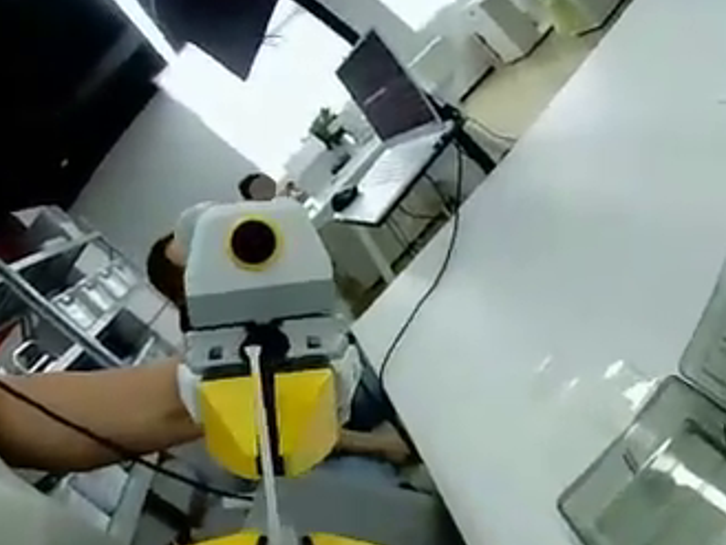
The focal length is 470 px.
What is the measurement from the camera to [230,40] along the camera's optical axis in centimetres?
99.1

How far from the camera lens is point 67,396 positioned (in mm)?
322

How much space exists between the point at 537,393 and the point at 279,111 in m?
3.979

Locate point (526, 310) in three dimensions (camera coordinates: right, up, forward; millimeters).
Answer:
(189, -38, 513)

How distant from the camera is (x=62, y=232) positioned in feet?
8.408

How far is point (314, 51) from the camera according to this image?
3.883 meters

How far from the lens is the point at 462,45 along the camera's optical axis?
14.251 feet

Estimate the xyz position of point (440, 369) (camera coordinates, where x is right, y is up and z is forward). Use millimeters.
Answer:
(96, -115, 555)

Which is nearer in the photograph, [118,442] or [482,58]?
[118,442]

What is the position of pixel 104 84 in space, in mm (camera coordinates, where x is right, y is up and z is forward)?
(-2119, 1707, 3340)

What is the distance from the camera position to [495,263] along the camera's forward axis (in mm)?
636

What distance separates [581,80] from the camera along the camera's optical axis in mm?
829

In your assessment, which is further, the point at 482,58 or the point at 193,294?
the point at 482,58

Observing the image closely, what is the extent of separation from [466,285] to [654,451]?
407 mm

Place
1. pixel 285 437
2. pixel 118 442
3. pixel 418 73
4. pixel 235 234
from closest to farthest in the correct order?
pixel 285 437 < pixel 235 234 < pixel 118 442 < pixel 418 73

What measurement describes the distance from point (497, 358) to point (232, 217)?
359 mm

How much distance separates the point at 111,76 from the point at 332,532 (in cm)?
414.1

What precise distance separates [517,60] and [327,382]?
4829 mm

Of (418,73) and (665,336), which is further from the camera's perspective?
(418,73)

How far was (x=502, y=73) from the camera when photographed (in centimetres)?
436.4

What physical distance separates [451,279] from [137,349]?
95.37 inches

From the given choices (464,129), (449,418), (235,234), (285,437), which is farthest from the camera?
(464,129)

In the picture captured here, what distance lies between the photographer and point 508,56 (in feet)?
13.752
